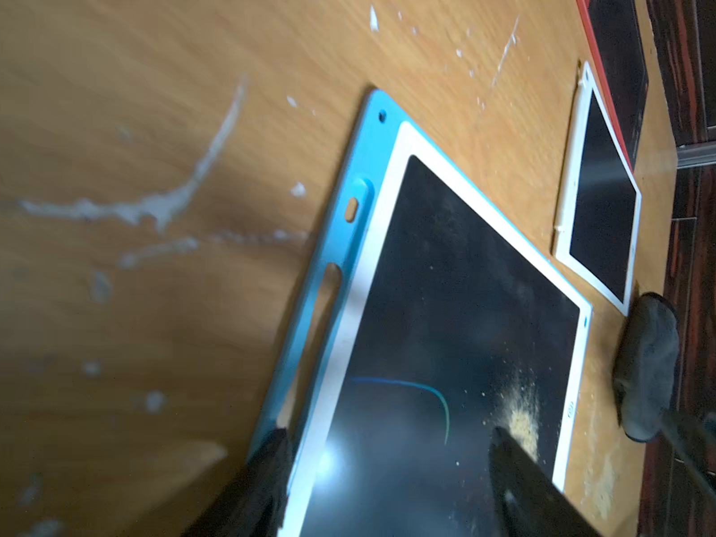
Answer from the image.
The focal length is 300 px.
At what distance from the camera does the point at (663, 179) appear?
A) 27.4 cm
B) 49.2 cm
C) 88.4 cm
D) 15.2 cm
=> B
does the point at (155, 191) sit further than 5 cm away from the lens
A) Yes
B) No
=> A
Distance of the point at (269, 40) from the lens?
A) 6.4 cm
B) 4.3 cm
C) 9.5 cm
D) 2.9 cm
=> C
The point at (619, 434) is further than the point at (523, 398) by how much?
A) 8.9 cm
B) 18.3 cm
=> B
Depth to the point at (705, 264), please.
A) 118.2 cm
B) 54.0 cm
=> B
